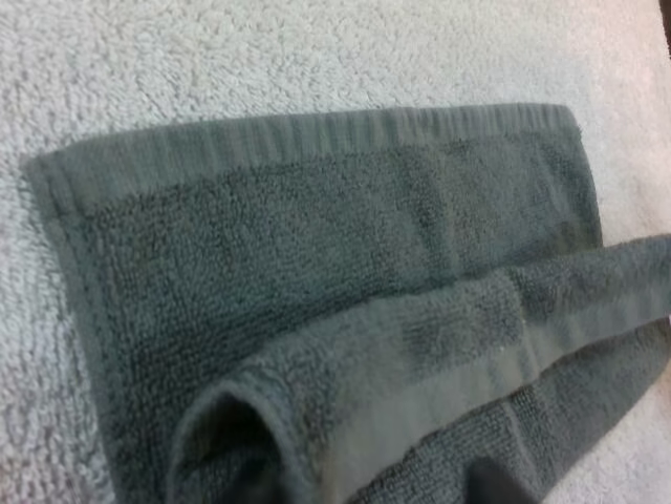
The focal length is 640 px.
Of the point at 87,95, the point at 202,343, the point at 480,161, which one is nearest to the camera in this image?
the point at 202,343

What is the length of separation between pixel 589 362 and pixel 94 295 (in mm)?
160

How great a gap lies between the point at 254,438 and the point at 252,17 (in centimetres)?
12.0

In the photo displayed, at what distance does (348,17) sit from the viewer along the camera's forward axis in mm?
205

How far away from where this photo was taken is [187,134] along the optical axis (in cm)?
11.0

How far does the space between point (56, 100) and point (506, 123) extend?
123 millimetres

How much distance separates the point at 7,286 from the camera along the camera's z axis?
11.8cm

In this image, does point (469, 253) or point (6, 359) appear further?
point (469, 253)

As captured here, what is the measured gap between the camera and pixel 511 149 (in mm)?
189

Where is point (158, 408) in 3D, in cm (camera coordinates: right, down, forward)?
(-2.9, 2.2, 9.8)

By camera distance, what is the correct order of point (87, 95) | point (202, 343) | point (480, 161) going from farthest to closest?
point (480, 161), point (87, 95), point (202, 343)

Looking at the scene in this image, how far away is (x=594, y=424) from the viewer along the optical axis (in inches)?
7.63

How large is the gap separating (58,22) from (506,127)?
0.122 metres

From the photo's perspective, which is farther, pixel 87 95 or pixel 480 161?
pixel 480 161

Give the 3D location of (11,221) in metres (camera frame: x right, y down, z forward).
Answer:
(-0.063, -0.008, 0.120)

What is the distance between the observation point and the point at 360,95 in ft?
0.508

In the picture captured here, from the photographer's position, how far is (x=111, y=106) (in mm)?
139

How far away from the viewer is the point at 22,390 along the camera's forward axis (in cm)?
11.7

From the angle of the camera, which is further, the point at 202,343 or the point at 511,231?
the point at 511,231

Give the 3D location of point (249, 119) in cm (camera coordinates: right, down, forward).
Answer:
(-1.8, -2.7, 11.8)

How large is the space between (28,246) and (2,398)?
28 millimetres

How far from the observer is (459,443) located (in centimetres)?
14.9

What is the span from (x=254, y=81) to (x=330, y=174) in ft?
0.172
